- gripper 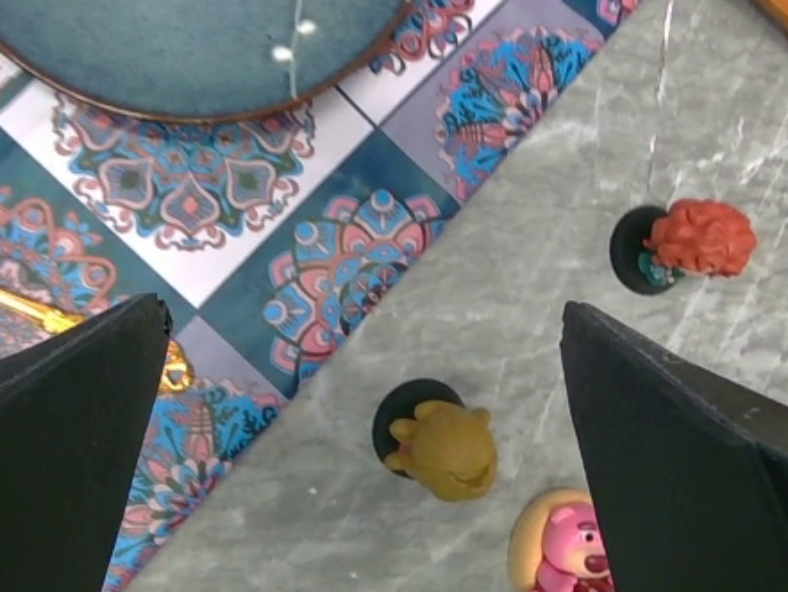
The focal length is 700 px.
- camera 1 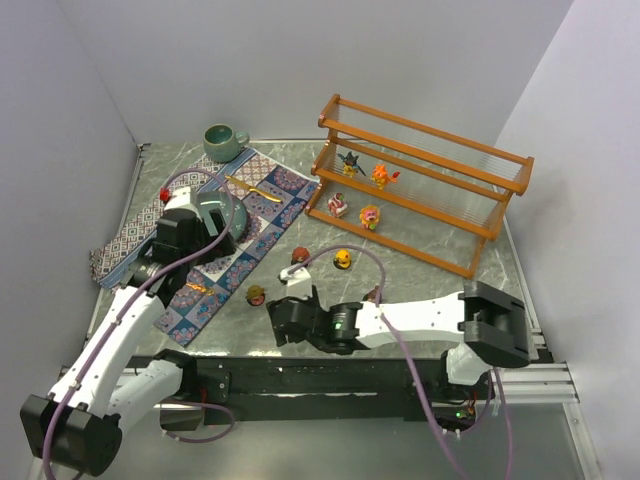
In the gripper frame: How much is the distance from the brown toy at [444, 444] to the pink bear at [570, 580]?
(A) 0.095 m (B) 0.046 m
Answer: (A) 0.095 m
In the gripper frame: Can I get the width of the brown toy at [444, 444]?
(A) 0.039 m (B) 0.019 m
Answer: (A) 0.039 m
